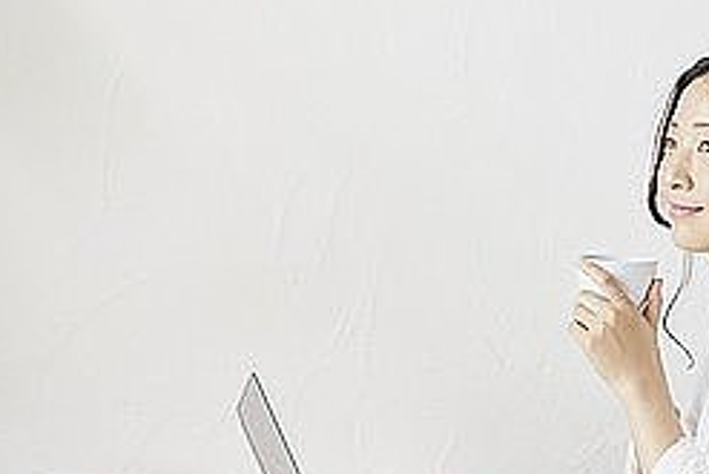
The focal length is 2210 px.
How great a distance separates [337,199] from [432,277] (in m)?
0.17

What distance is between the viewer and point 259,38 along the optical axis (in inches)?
122

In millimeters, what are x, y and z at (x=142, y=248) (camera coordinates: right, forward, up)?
(-299, 3104, -16)

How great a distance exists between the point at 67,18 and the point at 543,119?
68 centimetres

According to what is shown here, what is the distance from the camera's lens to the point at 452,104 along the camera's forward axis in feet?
10.1

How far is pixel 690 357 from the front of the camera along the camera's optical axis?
3.11m

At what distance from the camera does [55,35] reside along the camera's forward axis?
3087 mm

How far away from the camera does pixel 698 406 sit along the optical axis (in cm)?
269

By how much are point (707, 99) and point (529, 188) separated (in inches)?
22.7

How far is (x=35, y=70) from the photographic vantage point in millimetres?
3090

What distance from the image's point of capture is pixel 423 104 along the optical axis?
309 centimetres

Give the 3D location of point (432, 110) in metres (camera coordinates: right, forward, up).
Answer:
(0.11, 3.09, 0.18)

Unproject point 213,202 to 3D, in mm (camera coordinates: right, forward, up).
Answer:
(-197, 3100, 48)

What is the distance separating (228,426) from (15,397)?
1.00 ft

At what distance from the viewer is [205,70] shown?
309cm

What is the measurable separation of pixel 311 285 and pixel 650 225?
1.57 ft

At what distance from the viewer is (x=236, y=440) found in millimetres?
3121

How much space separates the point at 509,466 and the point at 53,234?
2.37ft
